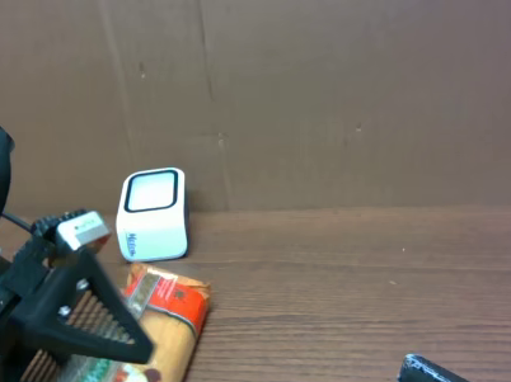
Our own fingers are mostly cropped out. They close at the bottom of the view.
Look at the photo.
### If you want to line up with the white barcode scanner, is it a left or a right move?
Left.

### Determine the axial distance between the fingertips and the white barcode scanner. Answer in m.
0.416 m.

